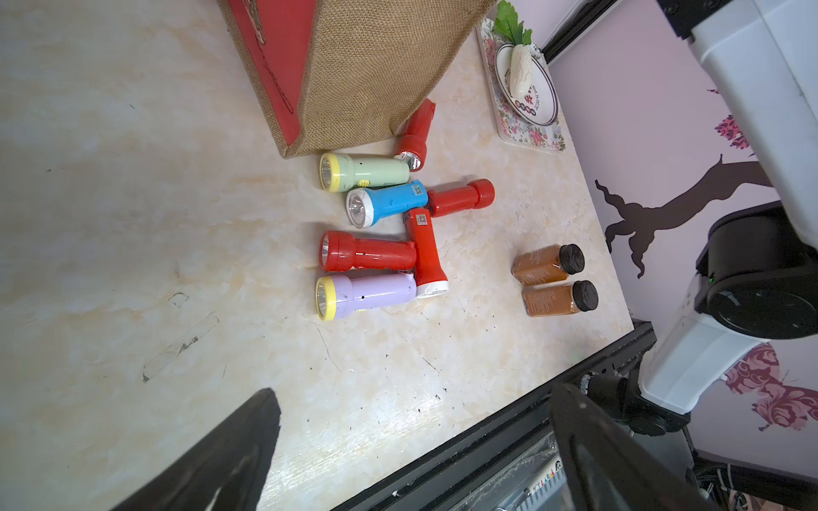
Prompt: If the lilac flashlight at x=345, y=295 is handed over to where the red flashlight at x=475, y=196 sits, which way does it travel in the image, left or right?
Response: right

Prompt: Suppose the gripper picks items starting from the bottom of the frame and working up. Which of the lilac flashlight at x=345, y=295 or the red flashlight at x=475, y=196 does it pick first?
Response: the lilac flashlight

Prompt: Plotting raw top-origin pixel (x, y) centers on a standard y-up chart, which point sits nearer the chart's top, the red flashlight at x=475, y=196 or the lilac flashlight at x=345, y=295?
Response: the lilac flashlight

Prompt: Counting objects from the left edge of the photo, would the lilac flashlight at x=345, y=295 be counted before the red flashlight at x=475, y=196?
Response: yes

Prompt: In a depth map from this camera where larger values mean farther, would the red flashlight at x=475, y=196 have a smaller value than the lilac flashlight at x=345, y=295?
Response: no

